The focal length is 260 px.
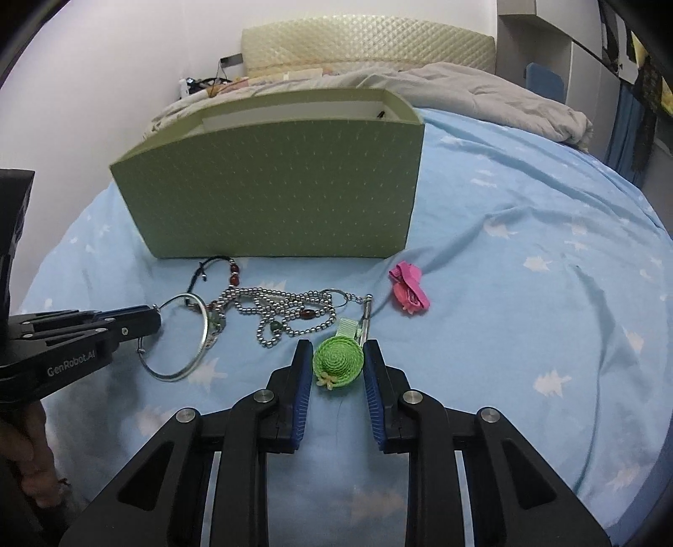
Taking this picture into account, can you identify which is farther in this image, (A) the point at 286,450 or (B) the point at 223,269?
(B) the point at 223,269

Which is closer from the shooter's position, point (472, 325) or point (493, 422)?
point (493, 422)

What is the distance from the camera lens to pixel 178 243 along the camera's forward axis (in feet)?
0.66

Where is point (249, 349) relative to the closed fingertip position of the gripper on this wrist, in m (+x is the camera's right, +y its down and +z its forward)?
(-0.054, 0.005, 0.022)

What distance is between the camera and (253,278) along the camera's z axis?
19.2 centimetres

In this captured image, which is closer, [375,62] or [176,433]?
[176,433]

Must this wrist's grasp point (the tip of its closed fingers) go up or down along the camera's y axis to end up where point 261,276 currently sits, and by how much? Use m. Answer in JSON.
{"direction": "up", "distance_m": 0.040}

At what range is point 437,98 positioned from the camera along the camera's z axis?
546mm

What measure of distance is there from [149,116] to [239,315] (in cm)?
162.3

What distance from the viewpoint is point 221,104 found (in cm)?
25.1

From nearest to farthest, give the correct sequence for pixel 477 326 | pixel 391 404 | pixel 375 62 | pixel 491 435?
pixel 491 435, pixel 391 404, pixel 477 326, pixel 375 62

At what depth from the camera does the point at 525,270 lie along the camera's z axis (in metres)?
0.18

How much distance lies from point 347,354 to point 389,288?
2.81 inches

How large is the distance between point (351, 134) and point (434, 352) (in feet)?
0.45

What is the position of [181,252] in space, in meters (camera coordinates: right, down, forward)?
(-0.141, -0.027, 0.208)

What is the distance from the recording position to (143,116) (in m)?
0.93

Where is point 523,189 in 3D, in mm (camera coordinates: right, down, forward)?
(269, -129, 279)

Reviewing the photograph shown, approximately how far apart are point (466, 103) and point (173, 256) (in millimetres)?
790

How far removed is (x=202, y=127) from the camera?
0.27 metres

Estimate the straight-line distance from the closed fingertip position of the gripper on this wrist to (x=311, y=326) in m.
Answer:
0.03

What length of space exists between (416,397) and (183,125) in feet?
1.12

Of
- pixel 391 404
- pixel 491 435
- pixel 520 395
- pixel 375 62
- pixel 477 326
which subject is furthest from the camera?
pixel 375 62

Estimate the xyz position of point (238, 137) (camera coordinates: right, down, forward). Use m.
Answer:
(-0.060, -0.090, 0.137)

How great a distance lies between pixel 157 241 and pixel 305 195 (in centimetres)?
15.1

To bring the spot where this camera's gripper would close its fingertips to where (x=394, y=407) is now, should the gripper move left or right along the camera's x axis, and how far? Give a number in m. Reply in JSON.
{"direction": "right", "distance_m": 0.018}

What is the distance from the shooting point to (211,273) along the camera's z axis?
0.20m

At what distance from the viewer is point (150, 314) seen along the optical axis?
14.9 cm
